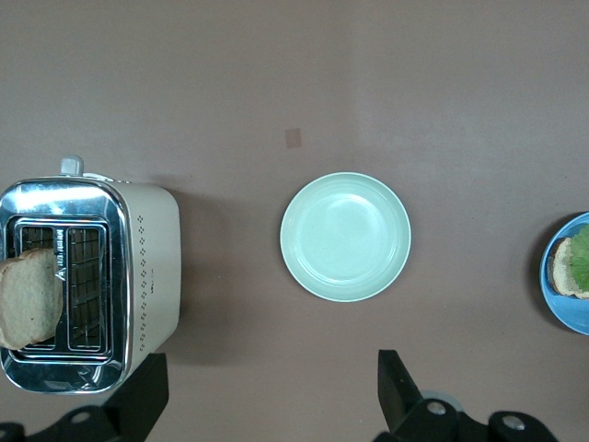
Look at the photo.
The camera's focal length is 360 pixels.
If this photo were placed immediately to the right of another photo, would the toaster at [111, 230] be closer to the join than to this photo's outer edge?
yes

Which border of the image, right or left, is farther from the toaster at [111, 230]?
right

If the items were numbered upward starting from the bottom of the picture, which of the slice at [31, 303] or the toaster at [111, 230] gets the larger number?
the toaster

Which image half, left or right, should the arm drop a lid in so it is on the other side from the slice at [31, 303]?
right

